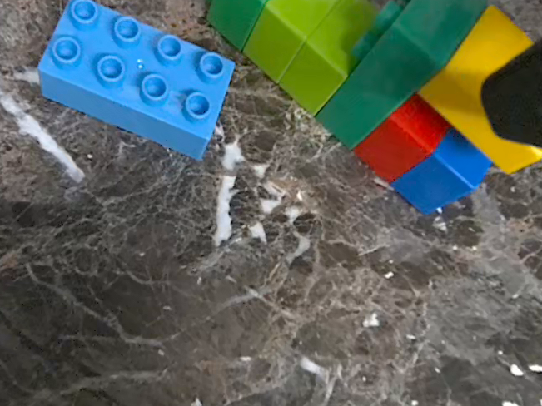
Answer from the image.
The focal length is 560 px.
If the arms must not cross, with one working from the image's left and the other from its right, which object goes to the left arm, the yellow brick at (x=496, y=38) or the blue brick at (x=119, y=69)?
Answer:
the blue brick
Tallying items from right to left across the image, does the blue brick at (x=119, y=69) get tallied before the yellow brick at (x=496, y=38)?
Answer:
no
